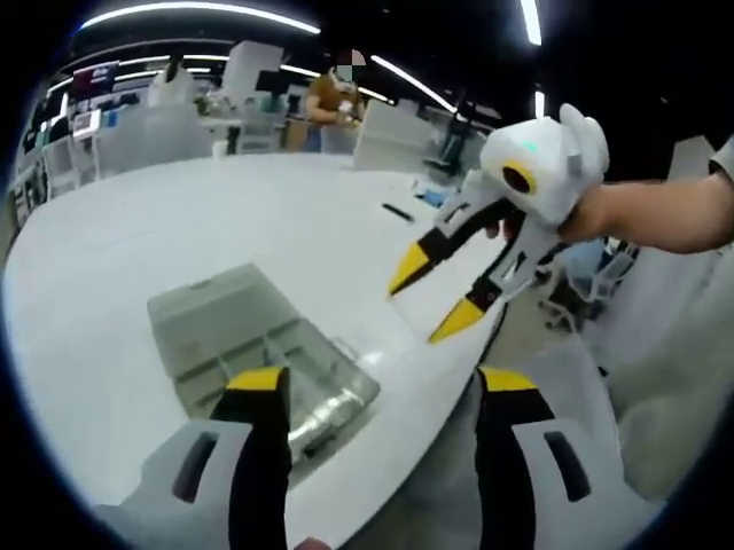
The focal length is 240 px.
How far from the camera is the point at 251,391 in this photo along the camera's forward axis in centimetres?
7.3

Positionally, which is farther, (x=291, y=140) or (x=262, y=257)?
(x=291, y=140)

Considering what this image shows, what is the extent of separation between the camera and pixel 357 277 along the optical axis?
0.42m

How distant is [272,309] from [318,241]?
244 mm

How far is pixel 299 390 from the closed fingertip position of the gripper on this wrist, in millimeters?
108

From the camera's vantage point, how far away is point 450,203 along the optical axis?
0.20m

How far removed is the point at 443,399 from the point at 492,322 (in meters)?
0.22

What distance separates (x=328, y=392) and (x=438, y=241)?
0.536 ft

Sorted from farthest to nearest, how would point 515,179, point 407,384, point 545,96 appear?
point 545,96
point 407,384
point 515,179

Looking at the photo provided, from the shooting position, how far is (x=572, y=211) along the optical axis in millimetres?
143

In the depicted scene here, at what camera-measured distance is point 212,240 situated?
0.38m

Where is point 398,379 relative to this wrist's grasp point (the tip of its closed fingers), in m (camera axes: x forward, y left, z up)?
(0.152, -0.028, -0.088)

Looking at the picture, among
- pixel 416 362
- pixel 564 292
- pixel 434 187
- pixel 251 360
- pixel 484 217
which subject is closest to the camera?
pixel 484 217

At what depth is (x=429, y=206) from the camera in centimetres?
96.1

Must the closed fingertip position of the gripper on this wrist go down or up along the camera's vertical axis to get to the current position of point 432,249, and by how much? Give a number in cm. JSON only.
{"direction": "up", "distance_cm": 6.5}

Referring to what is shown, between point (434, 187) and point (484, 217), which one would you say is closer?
point (484, 217)

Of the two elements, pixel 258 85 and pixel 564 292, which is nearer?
pixel 564 292

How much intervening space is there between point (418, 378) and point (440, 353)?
0.210 feet

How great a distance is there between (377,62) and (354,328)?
491.6 cm

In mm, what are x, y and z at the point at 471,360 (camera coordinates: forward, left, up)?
(334, -144, -143)

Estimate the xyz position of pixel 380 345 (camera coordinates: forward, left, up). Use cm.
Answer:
(31.5, -0.3, -10.5)

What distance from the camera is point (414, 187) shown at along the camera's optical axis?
118.4cm

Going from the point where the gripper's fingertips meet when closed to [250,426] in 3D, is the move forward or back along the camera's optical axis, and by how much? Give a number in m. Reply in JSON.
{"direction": "back", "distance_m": 0.071}

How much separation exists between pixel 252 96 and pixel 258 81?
10.55 inches

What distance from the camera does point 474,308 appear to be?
0.17 metres

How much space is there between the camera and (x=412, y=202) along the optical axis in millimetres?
938

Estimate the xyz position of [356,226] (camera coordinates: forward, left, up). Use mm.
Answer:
(594, 53, 100)
